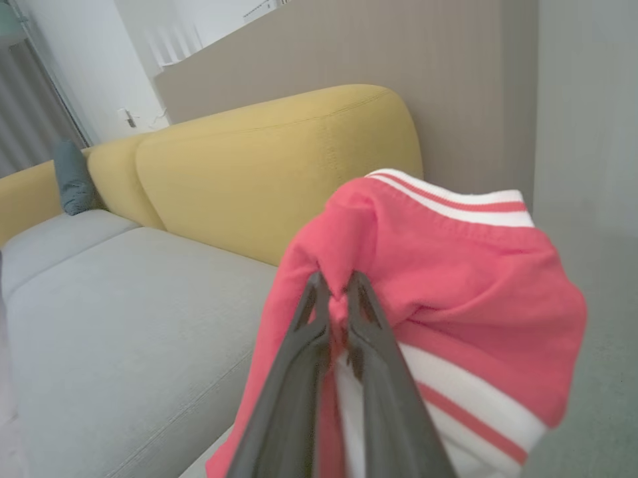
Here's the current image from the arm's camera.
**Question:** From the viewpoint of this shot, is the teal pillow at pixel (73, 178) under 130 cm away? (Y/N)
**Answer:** N

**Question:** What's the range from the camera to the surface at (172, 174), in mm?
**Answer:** Estimated at 1092 mm.

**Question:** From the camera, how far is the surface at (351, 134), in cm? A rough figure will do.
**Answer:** The camera is 59 cm from the surface at (351, 134).

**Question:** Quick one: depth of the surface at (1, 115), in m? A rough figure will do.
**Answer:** The camera is 2.65 m from the surface at (1, 115).

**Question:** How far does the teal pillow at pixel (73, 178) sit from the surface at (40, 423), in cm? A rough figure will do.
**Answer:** It comes to 184 cm.

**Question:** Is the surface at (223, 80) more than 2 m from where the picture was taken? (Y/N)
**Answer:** N

